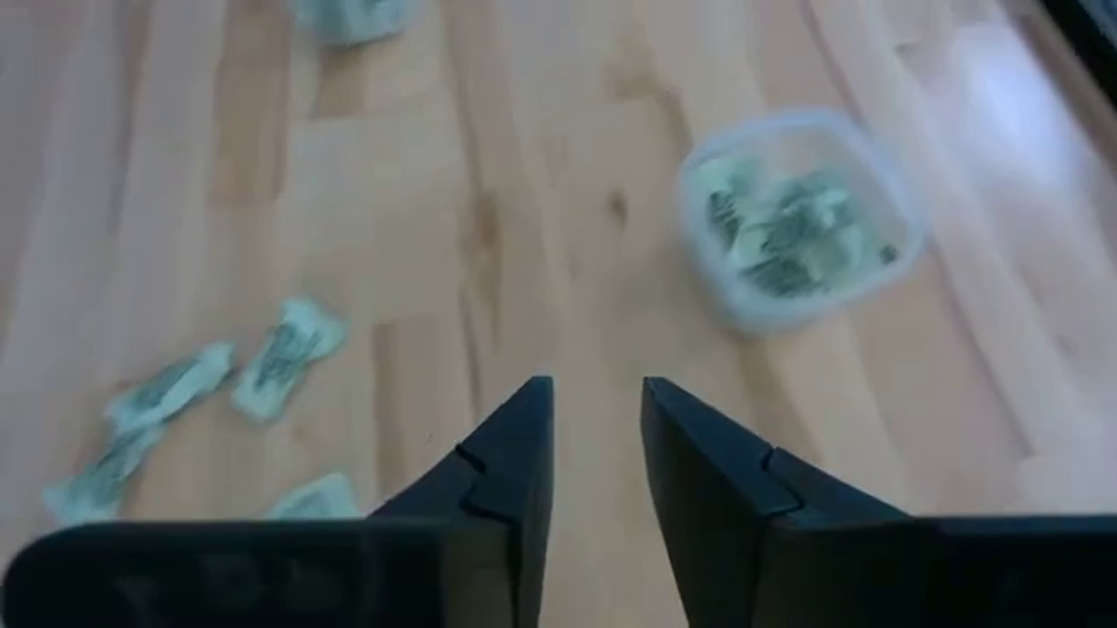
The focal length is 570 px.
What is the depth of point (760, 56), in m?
0.326
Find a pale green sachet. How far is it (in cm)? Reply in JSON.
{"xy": [308, 334], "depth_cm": 25.9}
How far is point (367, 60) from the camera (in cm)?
33.3
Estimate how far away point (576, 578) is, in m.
0.224
